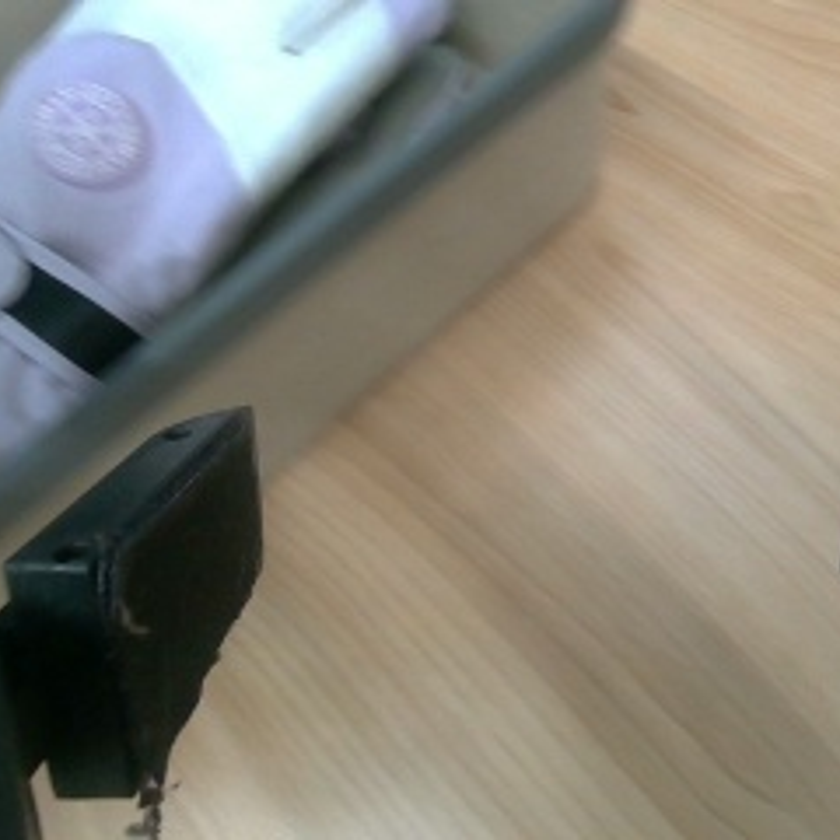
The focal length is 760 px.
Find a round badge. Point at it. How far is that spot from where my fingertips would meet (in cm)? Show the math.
Where the fingertips would meet: pixel (538, 463), depth: about 11.2 cm
Round badge: pixel (89, 131), depth: about 21.2 cm
Ahead = object depth - fingertip depth = 21.2 - 11.2 = 10.0 cm
Right of the fingertips: about -11.8 cm
Down from the fingertips: about -8.7 cm
Straight-line distance = sqrt(ahead^2 + right^2 + down^2) = sqrt(10.0^2 + (-11.8)^2 + (-8.7)^2) = 17.7 cm
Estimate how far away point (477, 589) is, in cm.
22.1
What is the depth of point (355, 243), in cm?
18.2
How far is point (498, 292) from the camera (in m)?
0.26
